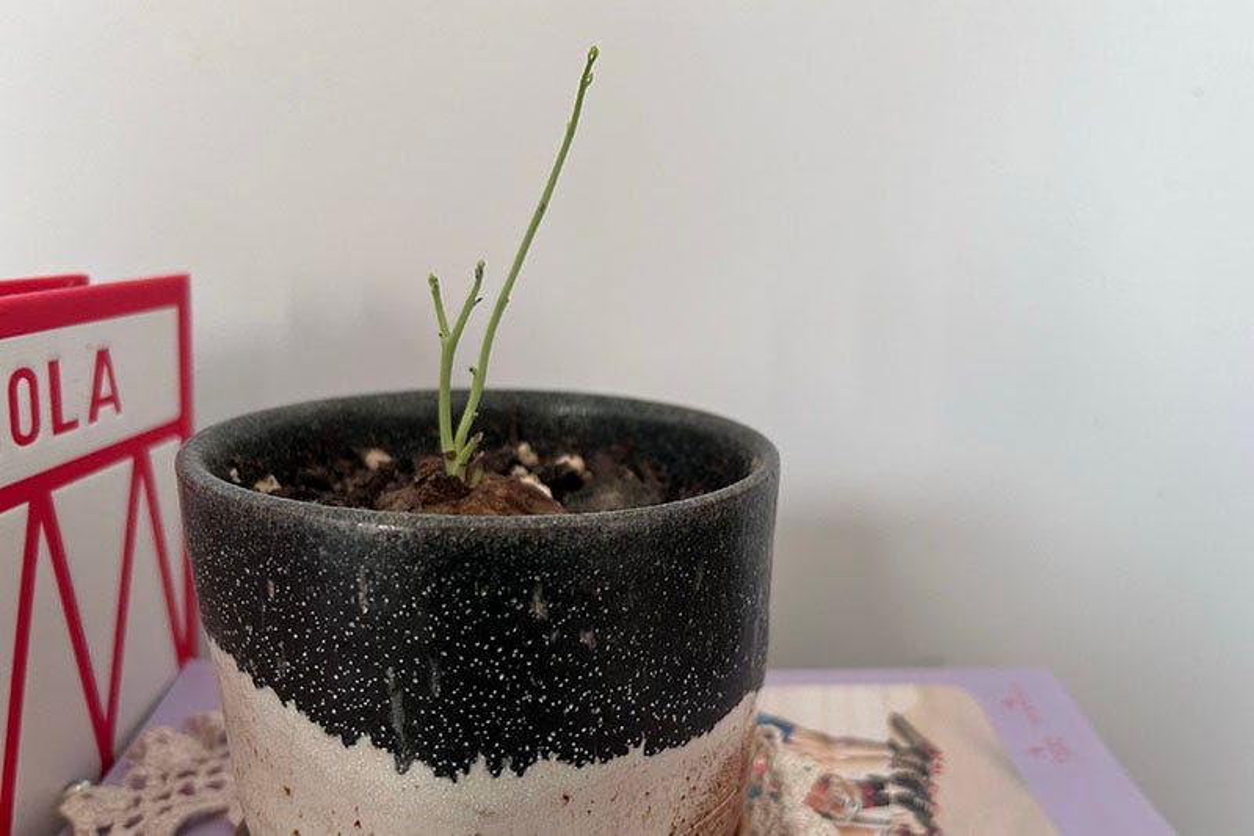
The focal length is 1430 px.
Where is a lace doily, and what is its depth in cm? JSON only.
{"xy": [206, 788], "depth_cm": 30.0}
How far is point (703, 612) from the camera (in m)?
0.241
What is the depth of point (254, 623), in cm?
23.8
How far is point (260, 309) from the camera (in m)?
0.370
